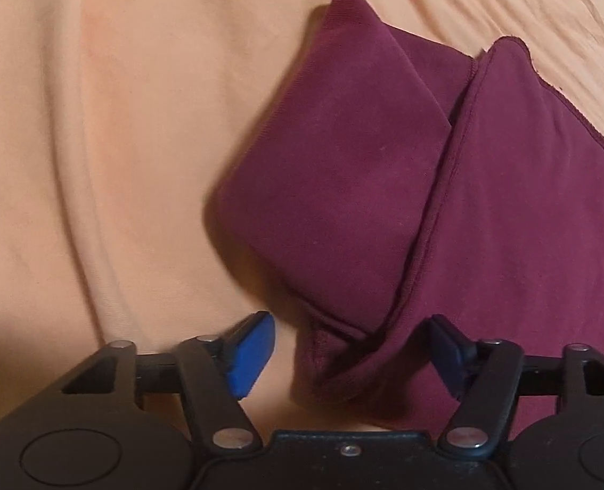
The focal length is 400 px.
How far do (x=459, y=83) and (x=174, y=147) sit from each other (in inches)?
6.69

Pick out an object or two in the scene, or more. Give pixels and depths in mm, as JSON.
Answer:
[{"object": "orange bedsheet", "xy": [79, 100], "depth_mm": 133}, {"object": "dark red garment", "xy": [399, 191], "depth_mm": 173}]

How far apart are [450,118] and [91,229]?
18.7 centimetres

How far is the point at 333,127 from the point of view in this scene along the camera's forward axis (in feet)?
0.508

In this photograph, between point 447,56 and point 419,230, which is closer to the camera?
point 419,230

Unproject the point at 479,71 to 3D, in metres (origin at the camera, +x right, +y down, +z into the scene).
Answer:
(0.110, -0.111, 0.220)

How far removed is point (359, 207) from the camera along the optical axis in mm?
159

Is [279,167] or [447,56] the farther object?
[447,56]

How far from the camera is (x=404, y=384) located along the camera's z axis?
0.157 m

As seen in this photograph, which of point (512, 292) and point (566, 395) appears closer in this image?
point (566, 395)

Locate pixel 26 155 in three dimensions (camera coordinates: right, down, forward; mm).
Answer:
(-104, -31, 122)

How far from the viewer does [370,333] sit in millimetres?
155

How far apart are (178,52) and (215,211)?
0.071 m

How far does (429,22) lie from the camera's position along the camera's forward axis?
21.4 centimetres

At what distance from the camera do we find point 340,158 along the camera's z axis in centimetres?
15.6

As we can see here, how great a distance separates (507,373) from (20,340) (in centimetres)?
15.0

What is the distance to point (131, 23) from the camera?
144 mm

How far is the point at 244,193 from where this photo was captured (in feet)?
0.470
